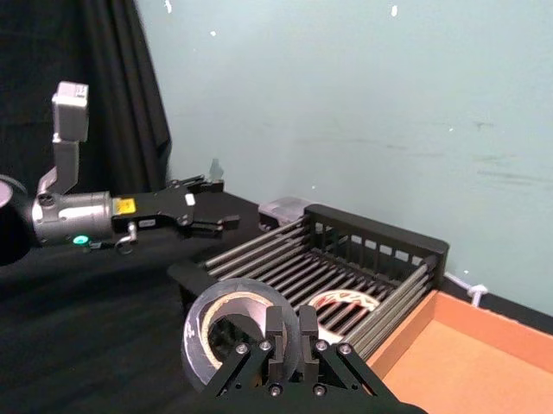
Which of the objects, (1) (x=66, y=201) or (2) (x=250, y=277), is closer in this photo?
(1) (x=66, y=201)

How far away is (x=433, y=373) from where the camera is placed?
33.8 cm

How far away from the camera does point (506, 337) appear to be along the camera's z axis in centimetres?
35.6

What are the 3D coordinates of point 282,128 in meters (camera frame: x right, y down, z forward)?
(0.007, -0.168, 0.688)

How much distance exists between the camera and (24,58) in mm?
877

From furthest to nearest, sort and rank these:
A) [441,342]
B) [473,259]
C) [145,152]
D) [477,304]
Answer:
[145,152] > [473,259] > [477,304] > [441,342]

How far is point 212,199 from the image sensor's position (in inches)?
33.41

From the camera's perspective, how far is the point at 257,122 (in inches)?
29.12

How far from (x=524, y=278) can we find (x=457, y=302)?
0.394ft

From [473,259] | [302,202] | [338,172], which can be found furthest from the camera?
[302,202]

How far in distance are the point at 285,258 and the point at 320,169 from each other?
0.208m

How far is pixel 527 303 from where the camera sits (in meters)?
0.435

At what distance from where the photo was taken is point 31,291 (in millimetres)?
501

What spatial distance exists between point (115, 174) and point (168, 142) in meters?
0.196

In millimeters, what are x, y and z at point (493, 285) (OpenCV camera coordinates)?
(294, 101, 461)

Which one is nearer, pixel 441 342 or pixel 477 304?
pixel 441 342

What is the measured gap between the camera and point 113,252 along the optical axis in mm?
608

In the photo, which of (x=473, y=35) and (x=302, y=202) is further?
(x=302, y=202)

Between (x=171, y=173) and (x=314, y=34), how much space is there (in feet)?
2.410

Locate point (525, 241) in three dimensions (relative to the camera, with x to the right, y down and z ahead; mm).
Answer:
(306, 36, 417)

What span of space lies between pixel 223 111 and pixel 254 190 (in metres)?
0.206

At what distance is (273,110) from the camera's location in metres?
0.692

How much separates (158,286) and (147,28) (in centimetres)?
85.0
